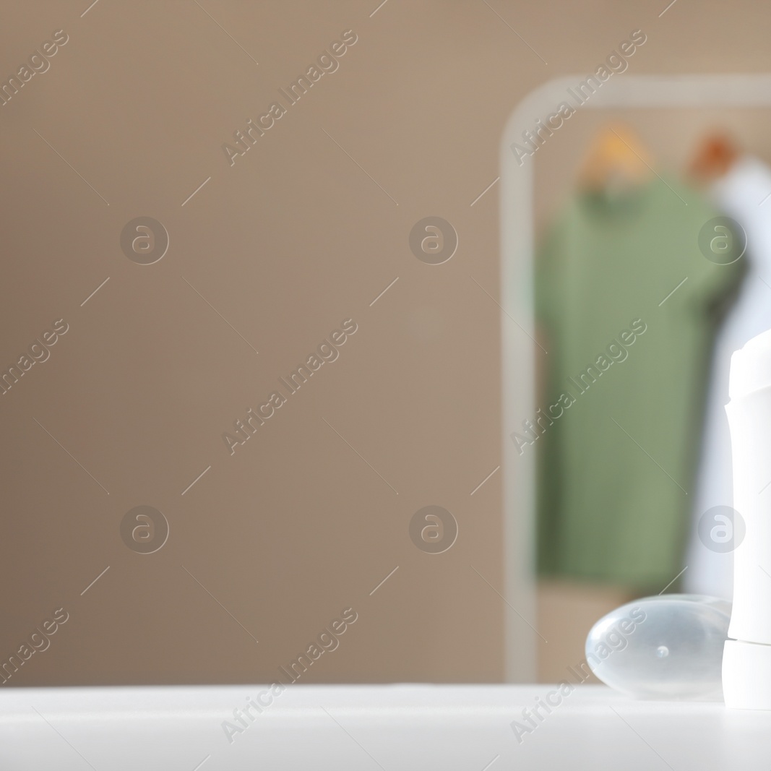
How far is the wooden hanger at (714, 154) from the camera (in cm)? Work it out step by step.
Edge pixels: (729, 136), (695, 182)
Actual span ≈ 5.1 cm
Span in the image = √((729 − 695)² + (182 − 136)²) = 57 px
Focal length ≈ 3070 px
Distance = focal length × actual span / span in the image = 3070 × 5.1 / 57 = 274.7 cm
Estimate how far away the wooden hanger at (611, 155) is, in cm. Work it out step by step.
Edge pixels: (581, 170), (652, 170)
Actual span ≈ 6.4 cm
Span in the image = 652 − 581 = 71 px
Distance = focal length × actual span / span in the image = 3070 × 6.4 / 71 = 276.7 cm
